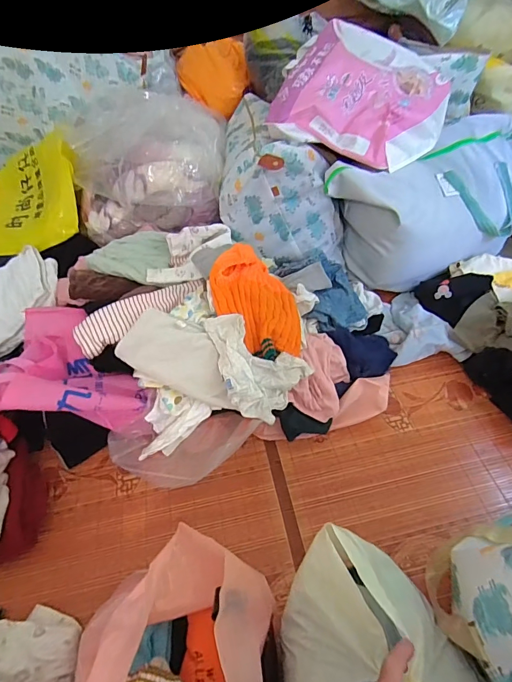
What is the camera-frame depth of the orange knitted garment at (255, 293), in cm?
87.3
